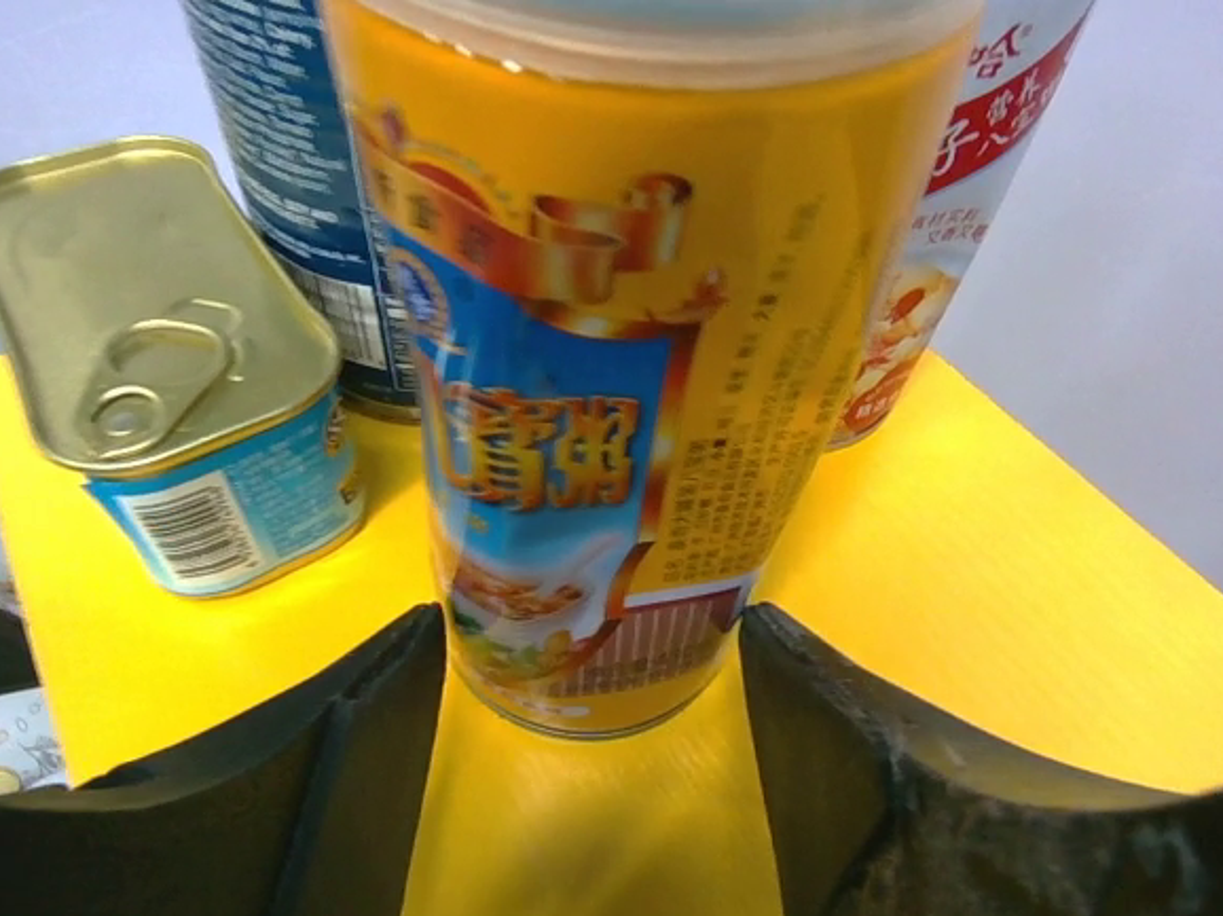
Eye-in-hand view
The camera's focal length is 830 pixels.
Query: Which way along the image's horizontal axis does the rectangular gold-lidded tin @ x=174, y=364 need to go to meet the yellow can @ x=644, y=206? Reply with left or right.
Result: right
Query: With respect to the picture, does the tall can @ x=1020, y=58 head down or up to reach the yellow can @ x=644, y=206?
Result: down
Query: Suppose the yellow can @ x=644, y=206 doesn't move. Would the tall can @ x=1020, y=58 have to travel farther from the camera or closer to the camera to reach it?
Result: closer
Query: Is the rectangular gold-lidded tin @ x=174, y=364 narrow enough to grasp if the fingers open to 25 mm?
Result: No
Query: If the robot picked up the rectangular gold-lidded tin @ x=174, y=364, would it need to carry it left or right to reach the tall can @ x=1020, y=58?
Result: right
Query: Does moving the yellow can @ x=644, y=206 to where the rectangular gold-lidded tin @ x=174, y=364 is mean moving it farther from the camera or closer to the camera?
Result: farther
